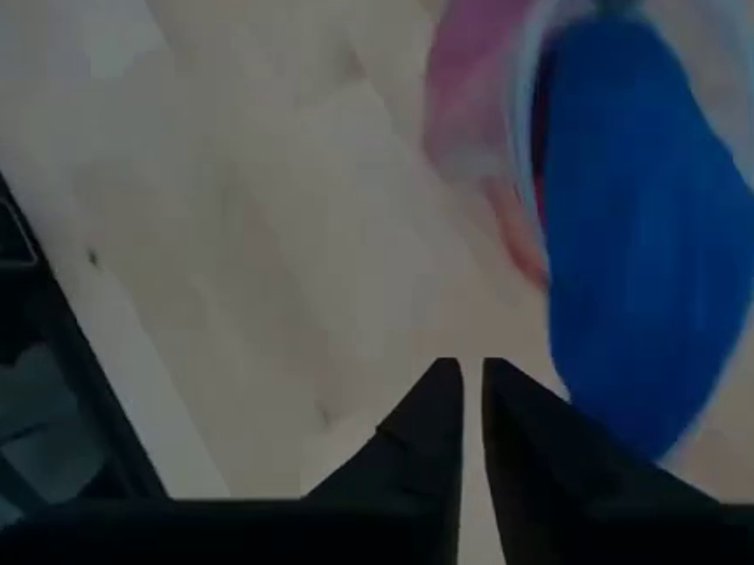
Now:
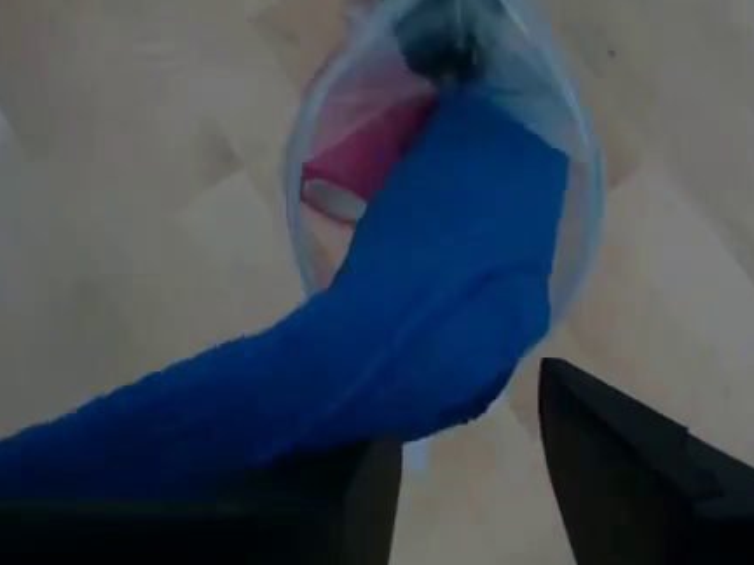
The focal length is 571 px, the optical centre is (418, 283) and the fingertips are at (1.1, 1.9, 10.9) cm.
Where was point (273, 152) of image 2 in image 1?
[407, 64]
